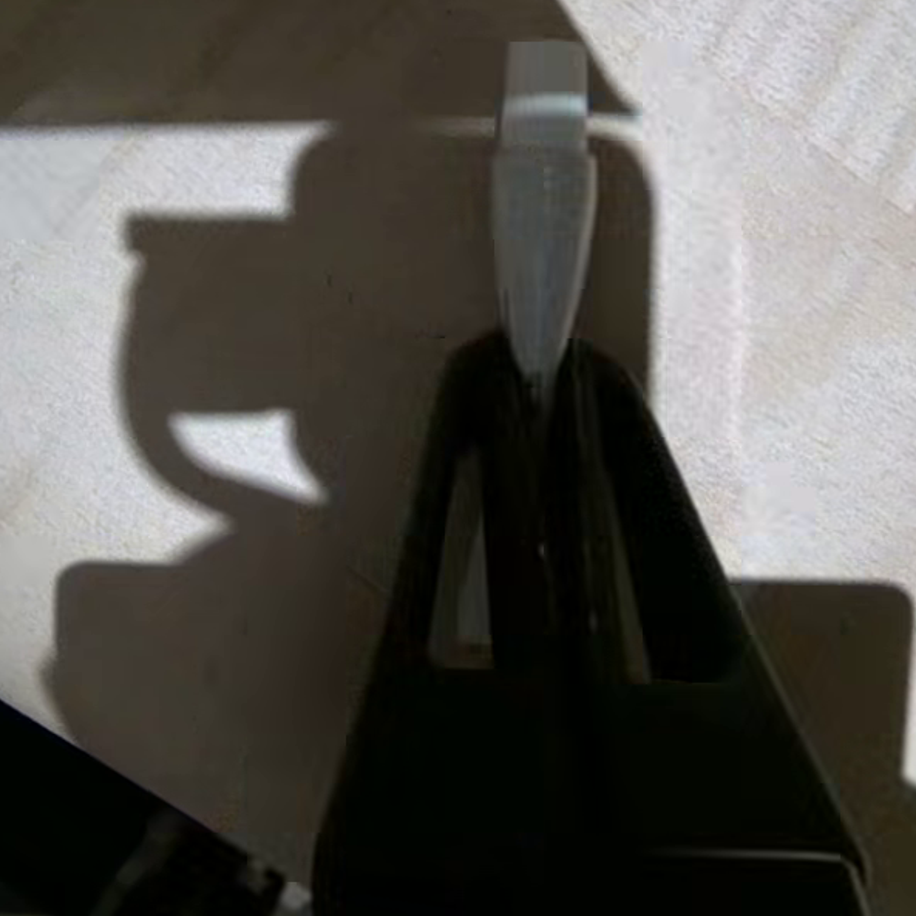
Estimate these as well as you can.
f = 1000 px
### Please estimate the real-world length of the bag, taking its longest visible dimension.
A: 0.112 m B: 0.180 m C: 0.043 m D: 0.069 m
C

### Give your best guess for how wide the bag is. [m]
0.012 m

